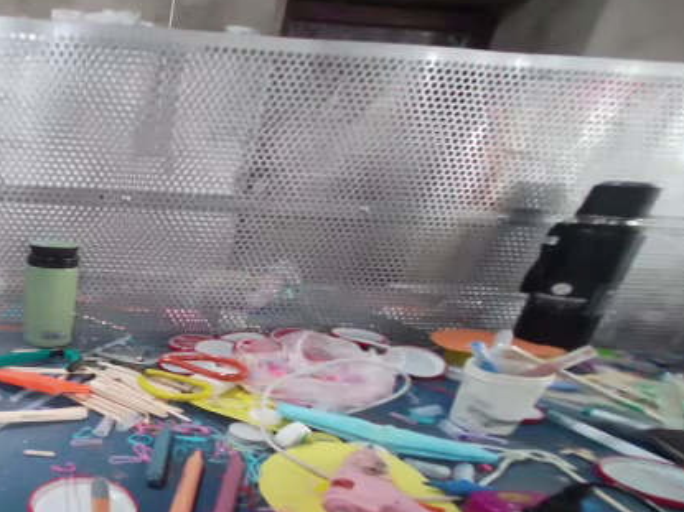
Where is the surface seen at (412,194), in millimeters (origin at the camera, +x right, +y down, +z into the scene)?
(87, -114, 944)

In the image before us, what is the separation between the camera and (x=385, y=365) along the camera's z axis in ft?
1.999

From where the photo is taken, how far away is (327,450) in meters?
0.455

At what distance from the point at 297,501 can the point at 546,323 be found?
2.110 feet

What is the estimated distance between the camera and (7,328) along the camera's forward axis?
0.630m

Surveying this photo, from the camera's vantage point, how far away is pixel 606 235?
3.012 ft

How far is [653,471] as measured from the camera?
0.566 m

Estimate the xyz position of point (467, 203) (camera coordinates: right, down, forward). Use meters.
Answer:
(0.161, -0.093, 0.979)

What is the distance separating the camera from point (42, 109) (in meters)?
0.610

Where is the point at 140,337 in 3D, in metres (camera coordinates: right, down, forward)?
(-0.264, 0.148, 0.718)

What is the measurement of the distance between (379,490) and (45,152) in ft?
2.047

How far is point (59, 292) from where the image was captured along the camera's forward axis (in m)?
0.597

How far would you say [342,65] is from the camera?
0.785 m

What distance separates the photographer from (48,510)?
26.1 centimetres
